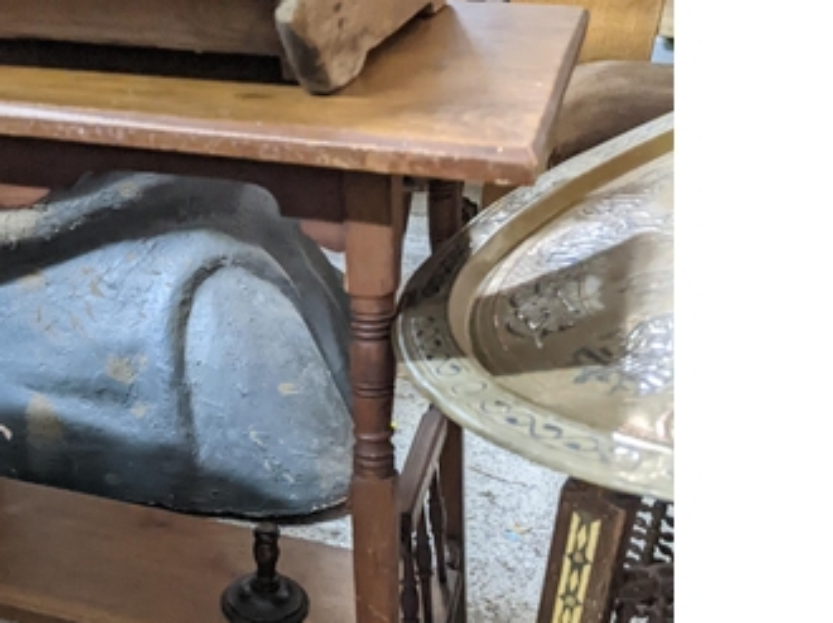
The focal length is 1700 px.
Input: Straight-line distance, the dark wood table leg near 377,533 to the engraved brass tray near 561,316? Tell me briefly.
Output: Straight line: 0.24 m.
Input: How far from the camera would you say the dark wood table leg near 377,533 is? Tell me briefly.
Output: Around 1.37 m.
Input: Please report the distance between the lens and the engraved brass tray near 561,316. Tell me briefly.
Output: Roughly 1.41 m.
